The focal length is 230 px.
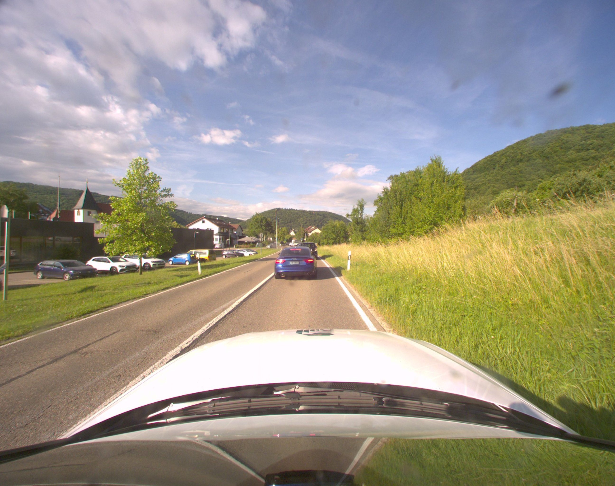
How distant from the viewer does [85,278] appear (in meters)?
17.8

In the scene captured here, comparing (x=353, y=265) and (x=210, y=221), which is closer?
(x=353, y=265)

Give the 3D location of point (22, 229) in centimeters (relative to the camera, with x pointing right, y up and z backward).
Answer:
(-2983, 125, -2372)

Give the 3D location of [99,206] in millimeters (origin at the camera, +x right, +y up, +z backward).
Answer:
(-71099, 11605, -77114)

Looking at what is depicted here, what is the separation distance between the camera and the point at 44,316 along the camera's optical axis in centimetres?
604

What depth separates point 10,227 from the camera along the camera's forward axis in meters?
22.9

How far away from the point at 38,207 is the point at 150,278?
6926 cm

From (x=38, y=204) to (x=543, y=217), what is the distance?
278ft

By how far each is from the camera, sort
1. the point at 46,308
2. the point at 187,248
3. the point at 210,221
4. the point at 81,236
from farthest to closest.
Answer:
the point at 210,221 > the point at 187,248 > the point at 81,236 > the point at 46,308

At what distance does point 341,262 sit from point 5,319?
44.8ft

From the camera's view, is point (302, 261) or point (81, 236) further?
point (81, 236)

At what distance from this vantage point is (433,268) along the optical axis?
6885 mm

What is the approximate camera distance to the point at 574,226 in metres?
5.62

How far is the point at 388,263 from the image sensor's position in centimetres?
1060

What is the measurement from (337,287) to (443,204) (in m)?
8.74

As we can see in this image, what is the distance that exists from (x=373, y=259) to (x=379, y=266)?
2.70 metres

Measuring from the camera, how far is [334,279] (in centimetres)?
952

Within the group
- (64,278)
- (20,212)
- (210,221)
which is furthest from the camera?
(210,221)

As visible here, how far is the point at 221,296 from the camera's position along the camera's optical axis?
264 inches

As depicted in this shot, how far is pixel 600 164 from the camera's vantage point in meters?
36.2

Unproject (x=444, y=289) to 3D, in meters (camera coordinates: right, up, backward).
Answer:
(3.40, -1.20, -5.89)

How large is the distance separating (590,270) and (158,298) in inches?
363

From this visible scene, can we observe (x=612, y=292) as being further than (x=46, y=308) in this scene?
No
